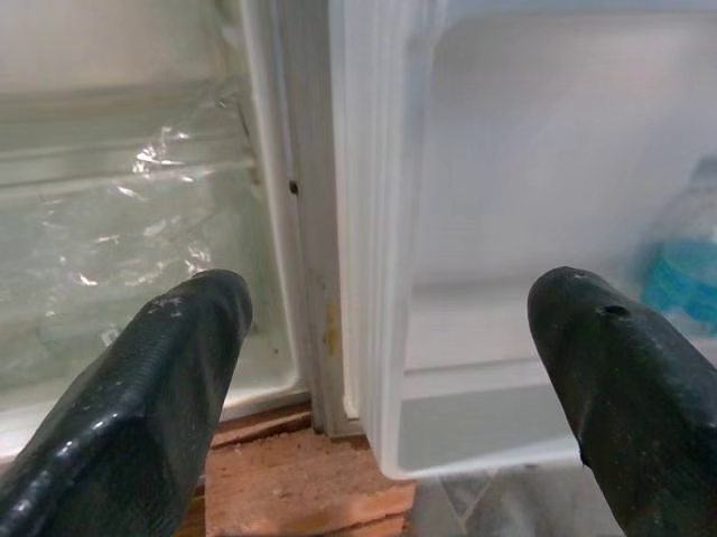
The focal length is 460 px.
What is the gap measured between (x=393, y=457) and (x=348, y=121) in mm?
247

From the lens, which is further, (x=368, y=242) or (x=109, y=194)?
(x=109, y=194)

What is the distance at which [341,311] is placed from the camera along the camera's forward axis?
34.2cm

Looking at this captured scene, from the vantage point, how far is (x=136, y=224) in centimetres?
41.3

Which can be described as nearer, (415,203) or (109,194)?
(415,203)

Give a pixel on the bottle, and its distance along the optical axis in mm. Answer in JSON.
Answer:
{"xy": [683, 241], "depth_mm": 348}

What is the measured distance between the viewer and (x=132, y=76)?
1.866ft

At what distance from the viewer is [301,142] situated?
0.276 m

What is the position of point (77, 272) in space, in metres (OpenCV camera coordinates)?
(-0.265, 0.005, 0.426)

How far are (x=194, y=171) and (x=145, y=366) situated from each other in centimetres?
36.8

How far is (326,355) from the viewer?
15.24 inches

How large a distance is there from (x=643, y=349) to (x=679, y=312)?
352mm

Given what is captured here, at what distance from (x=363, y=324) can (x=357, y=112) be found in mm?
149

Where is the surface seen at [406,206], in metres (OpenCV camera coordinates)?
(0.021, -0.029, 0.216)

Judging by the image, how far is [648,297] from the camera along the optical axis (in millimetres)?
370

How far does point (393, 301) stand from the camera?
0.259m

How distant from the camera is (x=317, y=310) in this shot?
36.0 centimetres

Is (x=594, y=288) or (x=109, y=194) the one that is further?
(x=109, y=194)
